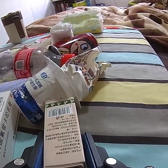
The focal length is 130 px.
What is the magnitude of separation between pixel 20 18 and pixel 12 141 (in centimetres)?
46.1

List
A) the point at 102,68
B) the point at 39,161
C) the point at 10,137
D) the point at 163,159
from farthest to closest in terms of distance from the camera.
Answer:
the point at 102,68 > the point at 10,137 > the point at 163,159 > the point at 39,161

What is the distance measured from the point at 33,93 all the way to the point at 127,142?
109 millimetres

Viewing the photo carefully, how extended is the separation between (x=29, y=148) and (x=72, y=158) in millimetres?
33

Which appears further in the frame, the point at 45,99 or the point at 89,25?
the point at 89,25

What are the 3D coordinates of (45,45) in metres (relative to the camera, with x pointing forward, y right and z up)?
(0.274, -0.080, 0.085)

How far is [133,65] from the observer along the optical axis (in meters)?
0.23

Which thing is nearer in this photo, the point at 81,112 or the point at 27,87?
the point at 27,87

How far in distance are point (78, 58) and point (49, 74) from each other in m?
0.05

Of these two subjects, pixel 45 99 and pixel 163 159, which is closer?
pixel 163 159

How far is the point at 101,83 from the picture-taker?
7.75 inches

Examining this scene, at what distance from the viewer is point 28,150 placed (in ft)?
0.27

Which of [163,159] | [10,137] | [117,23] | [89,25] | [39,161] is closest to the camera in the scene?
[39,161]

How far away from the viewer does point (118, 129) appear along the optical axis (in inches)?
5.20

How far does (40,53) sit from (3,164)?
0.15m

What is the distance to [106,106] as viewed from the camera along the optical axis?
6.33 inches

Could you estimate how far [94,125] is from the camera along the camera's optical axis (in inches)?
5.51

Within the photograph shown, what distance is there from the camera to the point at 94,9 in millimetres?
1206

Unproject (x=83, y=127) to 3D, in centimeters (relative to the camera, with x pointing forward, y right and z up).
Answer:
(14.0, 0.0, -4.6)

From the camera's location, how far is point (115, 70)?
222 mm

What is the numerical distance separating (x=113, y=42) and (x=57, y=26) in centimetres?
16.0

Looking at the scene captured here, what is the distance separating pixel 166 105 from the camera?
0.490 feet

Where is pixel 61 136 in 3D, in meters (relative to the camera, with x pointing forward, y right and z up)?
(0.097, -0.017, -0.040)
